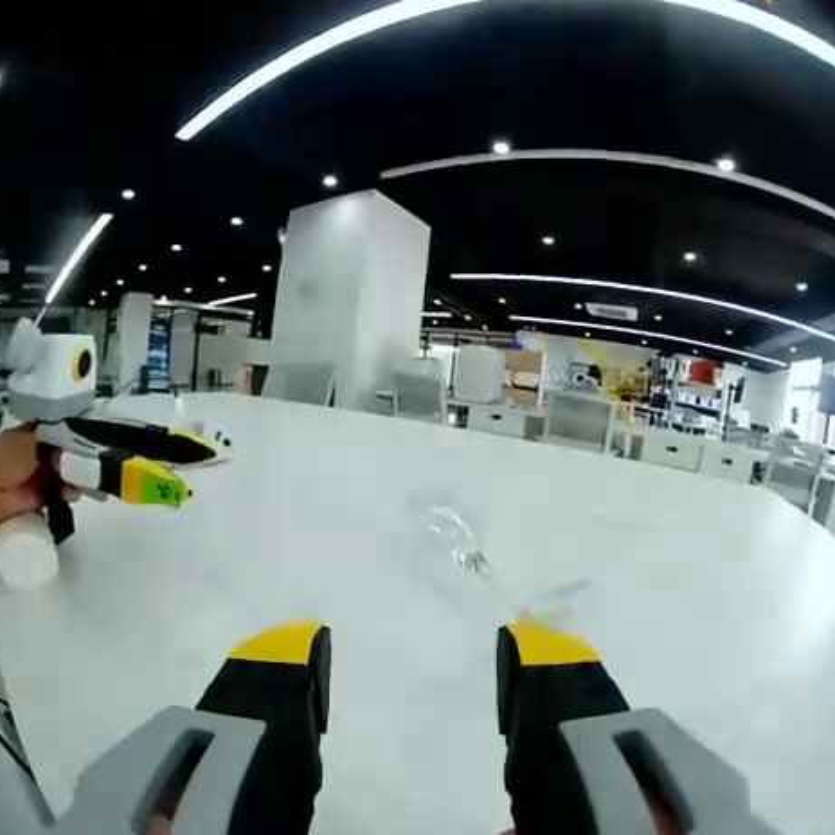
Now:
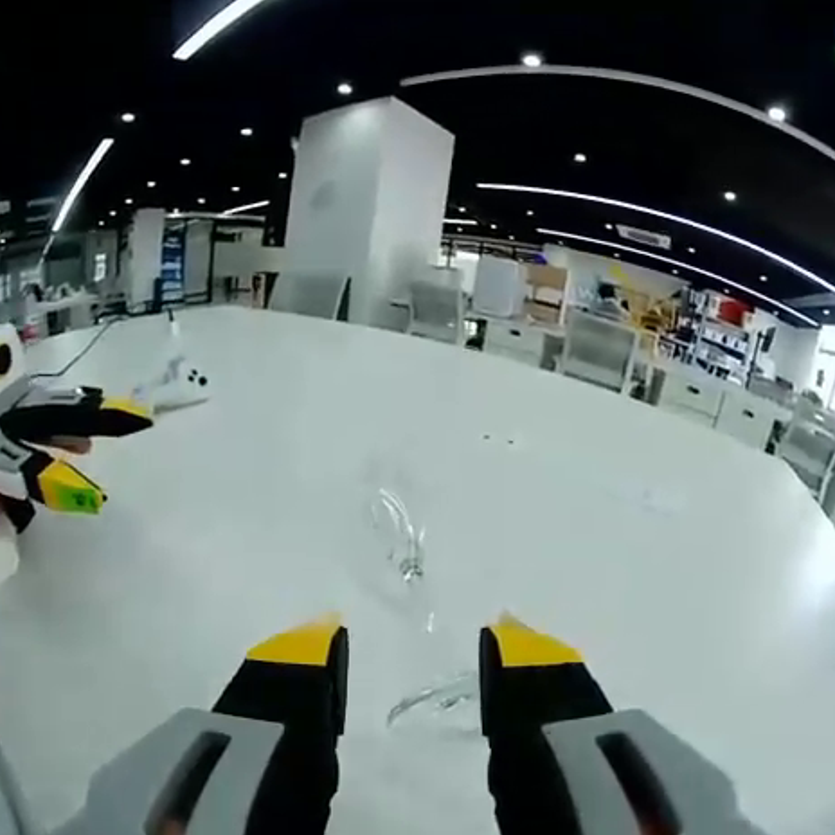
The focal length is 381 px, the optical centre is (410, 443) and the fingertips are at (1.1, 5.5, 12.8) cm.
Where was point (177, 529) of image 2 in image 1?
[209, 558]
